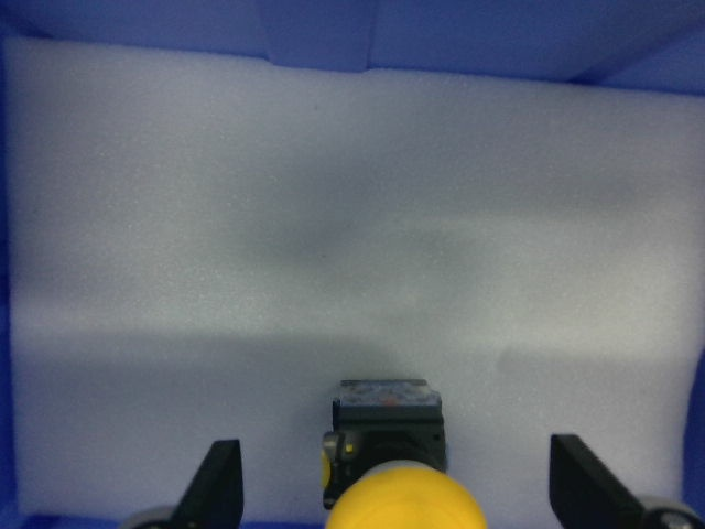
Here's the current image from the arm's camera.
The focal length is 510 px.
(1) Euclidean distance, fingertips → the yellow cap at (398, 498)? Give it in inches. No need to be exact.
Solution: 1in
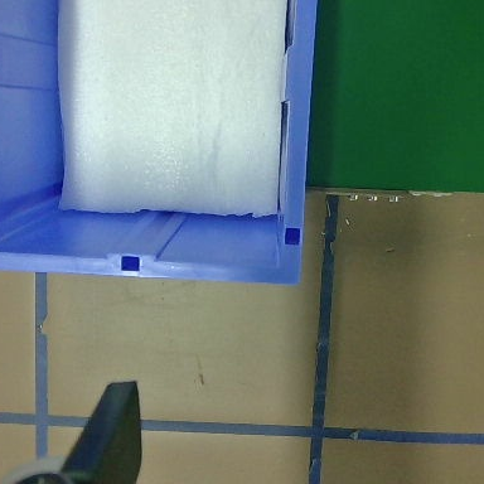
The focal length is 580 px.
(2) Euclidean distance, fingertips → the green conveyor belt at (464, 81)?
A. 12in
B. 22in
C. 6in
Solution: A
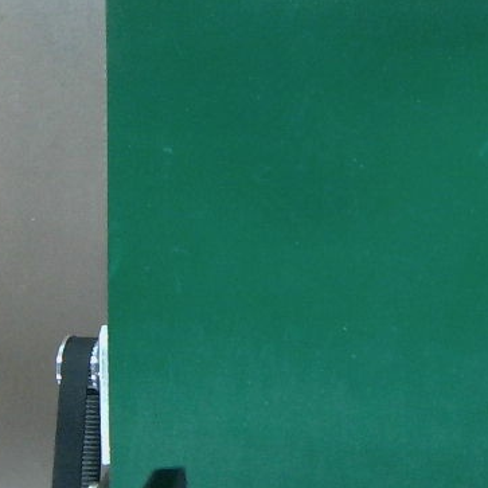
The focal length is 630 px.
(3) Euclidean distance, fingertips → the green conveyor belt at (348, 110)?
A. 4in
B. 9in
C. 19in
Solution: A
